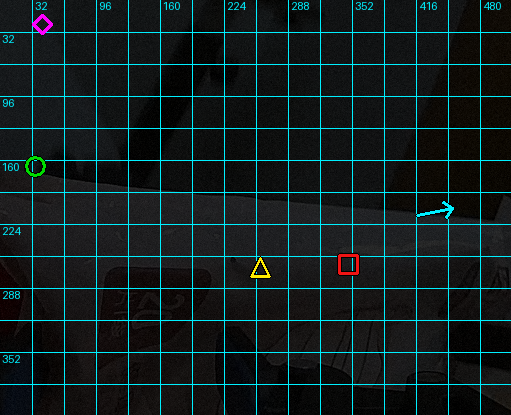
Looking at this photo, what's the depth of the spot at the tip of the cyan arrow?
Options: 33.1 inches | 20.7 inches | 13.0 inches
33.1 inches
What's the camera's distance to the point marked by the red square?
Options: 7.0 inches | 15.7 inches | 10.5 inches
7.0 inches
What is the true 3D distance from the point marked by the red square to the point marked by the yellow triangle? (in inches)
1.4 inches
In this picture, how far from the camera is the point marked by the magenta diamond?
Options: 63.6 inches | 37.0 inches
37.0 inches
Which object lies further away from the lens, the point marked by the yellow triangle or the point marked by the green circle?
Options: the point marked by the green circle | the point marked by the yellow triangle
the point marked by the green circle
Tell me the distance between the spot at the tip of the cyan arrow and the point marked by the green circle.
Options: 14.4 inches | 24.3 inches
24.3 inches
